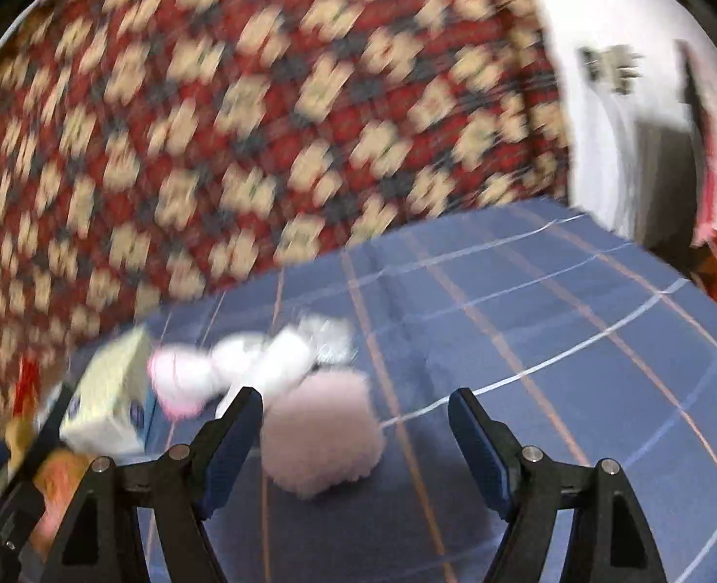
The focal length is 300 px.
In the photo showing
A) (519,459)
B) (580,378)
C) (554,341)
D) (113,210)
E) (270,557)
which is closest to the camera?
(519,459)

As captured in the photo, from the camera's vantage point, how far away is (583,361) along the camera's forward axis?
0.565 feet

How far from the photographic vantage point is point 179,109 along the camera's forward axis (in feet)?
0.90

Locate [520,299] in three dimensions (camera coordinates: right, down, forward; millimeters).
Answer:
(152, 5, 253)

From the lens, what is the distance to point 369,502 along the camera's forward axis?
0.14 meters

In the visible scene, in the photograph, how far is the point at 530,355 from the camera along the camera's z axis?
195 mm

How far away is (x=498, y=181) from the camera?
1.345ft

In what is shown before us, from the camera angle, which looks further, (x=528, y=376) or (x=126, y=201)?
(x=126, y=201)

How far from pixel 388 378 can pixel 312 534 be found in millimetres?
124

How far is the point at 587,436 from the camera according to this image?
4.98 inches

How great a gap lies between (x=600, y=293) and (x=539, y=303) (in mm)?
73

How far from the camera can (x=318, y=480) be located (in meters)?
0.13

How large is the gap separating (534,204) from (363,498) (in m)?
0.49

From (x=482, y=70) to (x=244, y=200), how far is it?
389mm

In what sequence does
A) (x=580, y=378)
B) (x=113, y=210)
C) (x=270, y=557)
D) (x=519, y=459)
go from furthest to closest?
1. (x=113, y=210)
2. (x=580, y=378)
3. (x=270, y=557)
4. (x=519, y=459)

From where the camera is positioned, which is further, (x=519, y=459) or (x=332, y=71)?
(x=332, y=71)

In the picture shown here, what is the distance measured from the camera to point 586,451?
0.12 meters

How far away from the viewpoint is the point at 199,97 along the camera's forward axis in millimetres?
275

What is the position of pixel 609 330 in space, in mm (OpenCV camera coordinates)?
(212, 28, 185)

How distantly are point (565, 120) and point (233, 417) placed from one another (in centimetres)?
55.1

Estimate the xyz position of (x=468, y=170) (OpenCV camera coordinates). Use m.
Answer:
(0.162, -0.181, 0.397)

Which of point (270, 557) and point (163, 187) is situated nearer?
point (270, 557)

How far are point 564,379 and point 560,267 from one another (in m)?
0.16
